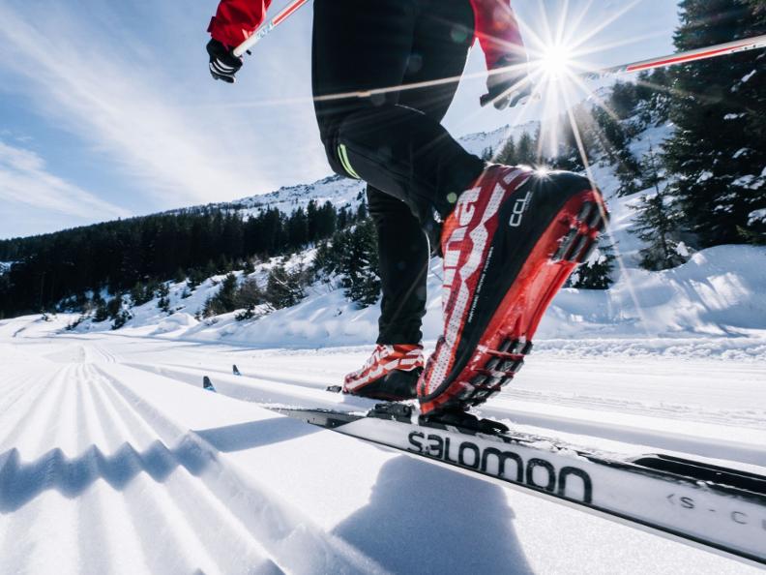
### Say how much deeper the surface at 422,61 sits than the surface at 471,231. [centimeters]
about 26.2 cm

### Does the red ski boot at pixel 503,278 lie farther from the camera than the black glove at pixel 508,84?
no

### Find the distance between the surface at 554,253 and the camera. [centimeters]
about 52.4 cm

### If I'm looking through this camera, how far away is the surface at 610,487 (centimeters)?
about 42.7 cm

